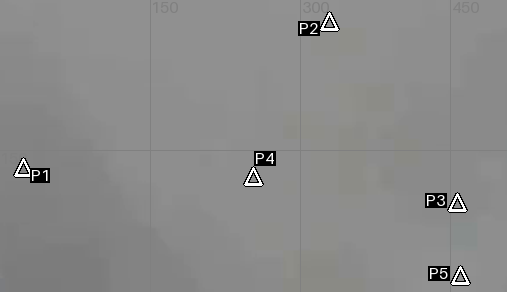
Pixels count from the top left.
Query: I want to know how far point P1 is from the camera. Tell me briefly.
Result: Depth: 74.2 centimeters.
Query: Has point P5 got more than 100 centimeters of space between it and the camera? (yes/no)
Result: No
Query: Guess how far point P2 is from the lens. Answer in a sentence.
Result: I'd estimate 64.5 centimeters.
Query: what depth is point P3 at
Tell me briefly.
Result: Close to 63.3 centimeters.
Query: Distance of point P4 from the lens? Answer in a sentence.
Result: Point P4 sits about 67.8 centimeters away.
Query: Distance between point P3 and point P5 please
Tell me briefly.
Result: Around 8.5 centimeters, point to point.
